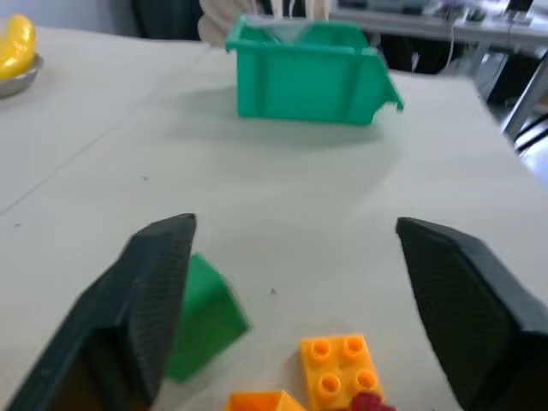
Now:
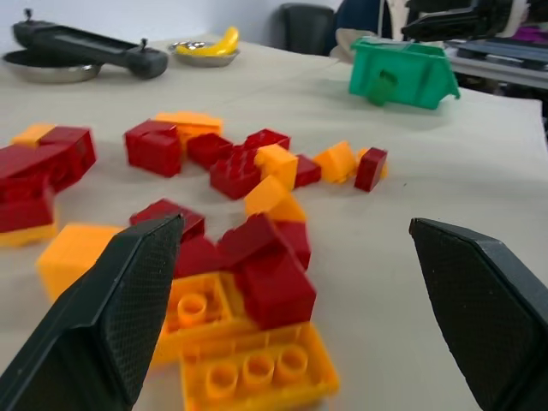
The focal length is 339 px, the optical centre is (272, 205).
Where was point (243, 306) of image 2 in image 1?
out of view
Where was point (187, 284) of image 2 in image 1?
out of view
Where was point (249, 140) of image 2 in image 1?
out of view
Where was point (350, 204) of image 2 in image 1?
out of view
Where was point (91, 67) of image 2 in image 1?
out of view
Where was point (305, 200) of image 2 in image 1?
out of view
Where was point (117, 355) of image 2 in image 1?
on the gripper
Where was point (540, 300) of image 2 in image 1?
on the gripper
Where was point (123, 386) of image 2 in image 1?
on the gripper
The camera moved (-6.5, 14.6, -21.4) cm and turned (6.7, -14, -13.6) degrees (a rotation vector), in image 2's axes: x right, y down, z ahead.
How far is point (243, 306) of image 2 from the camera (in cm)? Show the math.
Same point in image 1: out of view, so can't triangulate
Estimated depth ≈ 15.9 cm
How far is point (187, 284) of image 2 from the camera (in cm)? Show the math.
Same point in image 1: out of view, so can't triangulate
Estimated depth ≈ 16.2 cm
